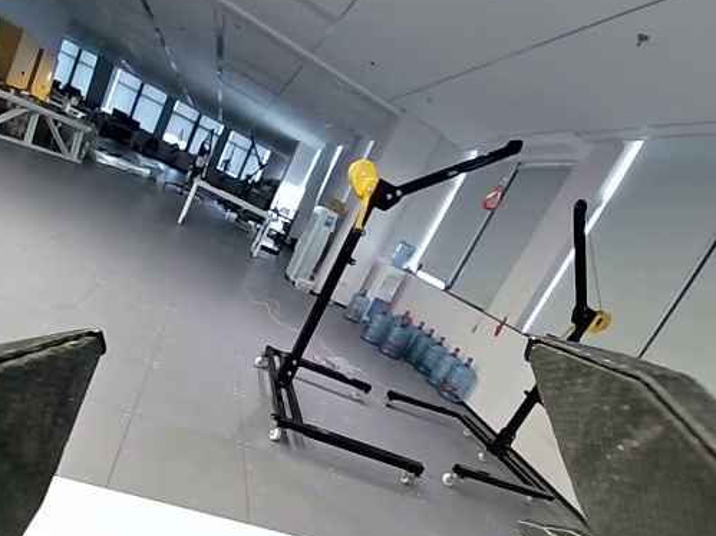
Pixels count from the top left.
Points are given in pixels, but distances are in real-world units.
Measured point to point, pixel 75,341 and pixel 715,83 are 136.2 inches apart.
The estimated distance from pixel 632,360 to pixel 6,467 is 4.0 inches.
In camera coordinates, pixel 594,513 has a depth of 2.9 inches.
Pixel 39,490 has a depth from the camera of 2.8 inches.
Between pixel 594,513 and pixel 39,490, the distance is 3.9 inches.
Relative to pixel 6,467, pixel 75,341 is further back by 0.9 inches.
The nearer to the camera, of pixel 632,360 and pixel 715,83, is pixel 632,360.
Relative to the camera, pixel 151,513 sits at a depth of 15.5 inches.
